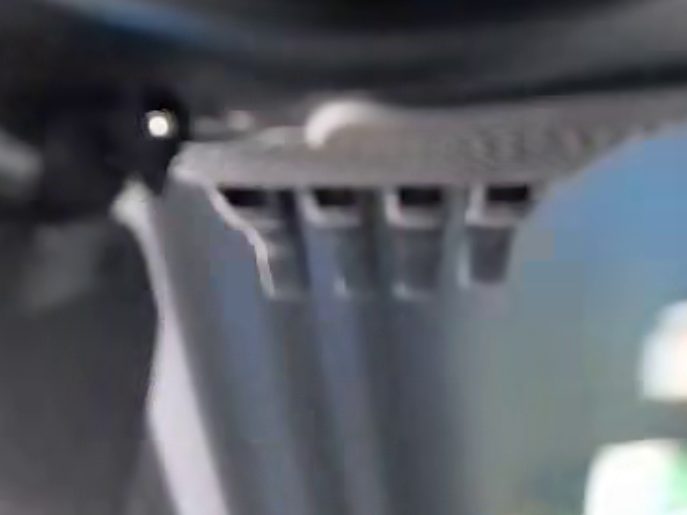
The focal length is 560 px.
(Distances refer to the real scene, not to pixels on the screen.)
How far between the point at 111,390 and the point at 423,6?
6.8 cm

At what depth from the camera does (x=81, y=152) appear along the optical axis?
0.233 feet

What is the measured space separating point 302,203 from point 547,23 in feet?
0.27

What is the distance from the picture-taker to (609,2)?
5.0 cm

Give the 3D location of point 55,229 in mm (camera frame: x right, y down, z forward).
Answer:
(-37, -3, 79)

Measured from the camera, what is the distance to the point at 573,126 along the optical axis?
6.4 cm

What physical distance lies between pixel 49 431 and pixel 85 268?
0.074ft

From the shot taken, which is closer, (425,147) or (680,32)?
(680,32)

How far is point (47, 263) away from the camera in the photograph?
7.8 cm

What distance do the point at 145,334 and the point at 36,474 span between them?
0.077 feet

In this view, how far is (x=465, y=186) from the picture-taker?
0.10 m

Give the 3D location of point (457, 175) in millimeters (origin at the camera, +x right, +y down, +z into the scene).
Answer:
(18, -13, 87)

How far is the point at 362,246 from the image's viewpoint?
13.6 centimetres

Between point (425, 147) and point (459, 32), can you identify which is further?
point (425, 147)

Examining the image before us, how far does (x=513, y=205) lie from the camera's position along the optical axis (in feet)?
0.36

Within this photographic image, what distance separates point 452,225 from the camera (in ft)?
0.42

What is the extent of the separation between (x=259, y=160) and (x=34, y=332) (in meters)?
0.04

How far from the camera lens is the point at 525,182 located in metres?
0.10

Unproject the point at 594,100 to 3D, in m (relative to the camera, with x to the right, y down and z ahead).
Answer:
(0.026, -0.016, 0.057)
